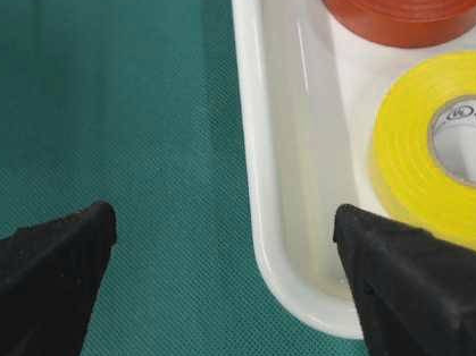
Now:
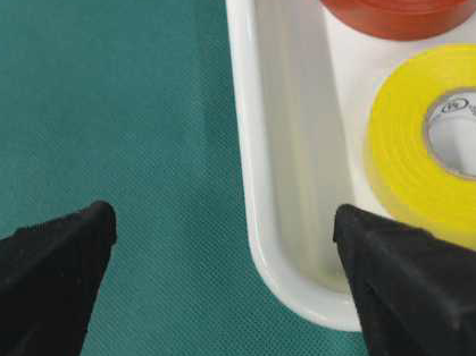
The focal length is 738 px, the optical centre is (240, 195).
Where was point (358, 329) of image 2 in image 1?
[359, 333]
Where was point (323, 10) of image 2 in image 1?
[329, 18]
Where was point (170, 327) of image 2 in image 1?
[173, 332]
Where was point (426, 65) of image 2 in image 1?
[431, 72]
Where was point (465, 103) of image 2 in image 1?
[470, 111]
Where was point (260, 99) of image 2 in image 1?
[265, 104]
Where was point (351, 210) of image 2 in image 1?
on the gripper
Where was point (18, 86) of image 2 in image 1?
[24, 90]
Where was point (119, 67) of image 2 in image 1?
[125, 72]
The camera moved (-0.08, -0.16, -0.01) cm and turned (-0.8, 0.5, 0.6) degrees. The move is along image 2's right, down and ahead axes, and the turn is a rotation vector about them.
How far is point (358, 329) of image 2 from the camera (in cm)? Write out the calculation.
Match in image 1: (359, 333)
Lens distortion: small
Without the rotation = (359, 333) rotated by (0.8, -0.5, -0.6) degrees = (353, 321)
Shift in y = 321 − 329 = -8 px, too small to triangulate
Depth ≈ 21.8 cm
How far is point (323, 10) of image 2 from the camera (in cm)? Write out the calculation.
Match in image 1: (329, 18)
Lens distortion: small
Without the rotation = (329, 18) rotated by (0.8, -0.5, -0.6) degrees = (321, 6)
Shift in y = 6 − 10 = -4 px, too small to triangulate
Depth ≈ 31.1 cm
